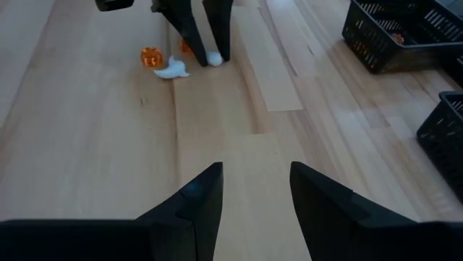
Figure out the distance from the fingertips to the small orange pumpkin trinket at <152, 54>.
[A] 20.5 centimetres [B] 13.0 centimetres
[A] 20.5 centimetres
